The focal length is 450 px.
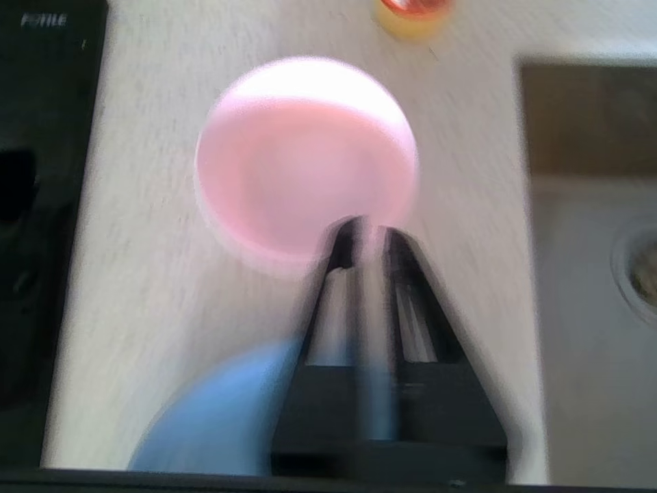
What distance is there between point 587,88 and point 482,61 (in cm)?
14.1

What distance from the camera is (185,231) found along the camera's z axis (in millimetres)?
272

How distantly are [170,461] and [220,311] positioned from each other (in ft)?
0.268

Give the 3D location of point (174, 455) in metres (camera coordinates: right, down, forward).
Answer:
(-0.079, 0.107, 0.225)

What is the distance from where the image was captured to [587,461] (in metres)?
0.453

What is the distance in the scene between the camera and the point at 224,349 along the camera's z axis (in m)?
0.251

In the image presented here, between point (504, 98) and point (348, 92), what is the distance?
0.115m

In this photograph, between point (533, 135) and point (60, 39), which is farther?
point (533, 135)

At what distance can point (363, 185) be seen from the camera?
0.274 metres

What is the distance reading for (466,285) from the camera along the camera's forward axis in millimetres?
273

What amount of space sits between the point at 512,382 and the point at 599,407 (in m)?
0.287

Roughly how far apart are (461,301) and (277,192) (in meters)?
0.130

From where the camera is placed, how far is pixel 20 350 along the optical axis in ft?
0.818

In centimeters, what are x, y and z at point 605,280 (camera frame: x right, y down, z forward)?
(30.8, 3.8, 49.4)

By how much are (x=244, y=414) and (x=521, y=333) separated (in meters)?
0.168

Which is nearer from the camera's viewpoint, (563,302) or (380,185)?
(380,185)

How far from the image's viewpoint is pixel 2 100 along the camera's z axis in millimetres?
292

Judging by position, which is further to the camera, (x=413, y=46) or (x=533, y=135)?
(x=533, y=135)

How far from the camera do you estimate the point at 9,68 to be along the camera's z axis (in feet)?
0.980

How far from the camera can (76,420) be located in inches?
9.43

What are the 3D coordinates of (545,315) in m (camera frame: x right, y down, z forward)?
(0.235, 0.076, 0.482)
